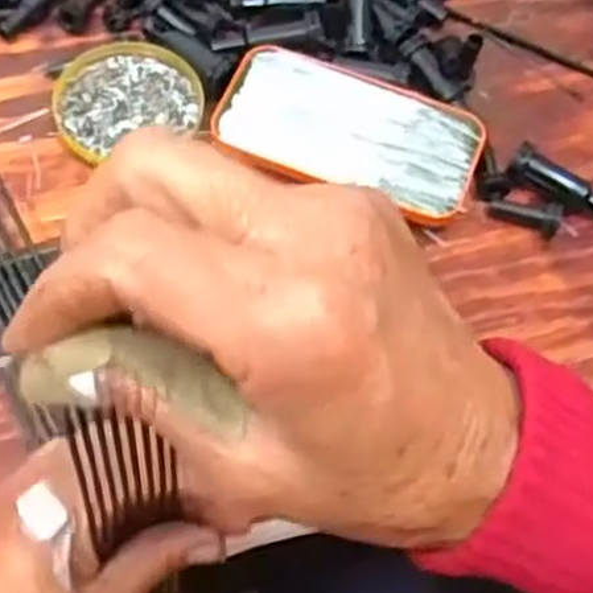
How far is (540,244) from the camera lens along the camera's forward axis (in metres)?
0.548

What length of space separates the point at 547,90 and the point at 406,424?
43.1 centimetres

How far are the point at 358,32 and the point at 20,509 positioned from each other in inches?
13.90

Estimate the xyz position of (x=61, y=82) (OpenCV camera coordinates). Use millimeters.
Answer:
(-136, -124, 557)

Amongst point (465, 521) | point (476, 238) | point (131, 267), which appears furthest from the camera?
point (476, 238)

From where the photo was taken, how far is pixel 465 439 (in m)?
0.234

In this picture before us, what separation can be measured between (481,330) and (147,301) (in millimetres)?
344

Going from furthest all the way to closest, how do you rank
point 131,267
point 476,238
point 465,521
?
point 476,238 → point 465,521 → point 131,267

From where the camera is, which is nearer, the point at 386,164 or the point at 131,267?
the point at 131,267

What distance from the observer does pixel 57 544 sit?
35.6 centimetres

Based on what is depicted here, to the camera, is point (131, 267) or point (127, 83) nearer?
point (131, 267)

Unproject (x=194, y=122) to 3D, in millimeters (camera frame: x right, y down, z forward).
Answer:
(-59, -101, 559)

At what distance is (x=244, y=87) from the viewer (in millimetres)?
563

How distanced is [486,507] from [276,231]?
0.276 feet

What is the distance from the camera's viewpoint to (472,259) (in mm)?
539

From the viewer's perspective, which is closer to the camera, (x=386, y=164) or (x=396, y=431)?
(x=396, y=431)

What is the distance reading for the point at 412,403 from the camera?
223 mm

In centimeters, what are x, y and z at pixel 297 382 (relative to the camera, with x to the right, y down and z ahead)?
(0.0, 1.8, 21.1)

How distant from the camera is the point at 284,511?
9.23 inches

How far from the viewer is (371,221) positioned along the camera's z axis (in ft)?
0.762

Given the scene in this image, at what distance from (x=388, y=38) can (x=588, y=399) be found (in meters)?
0.367

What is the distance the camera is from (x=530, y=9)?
0.637 metres
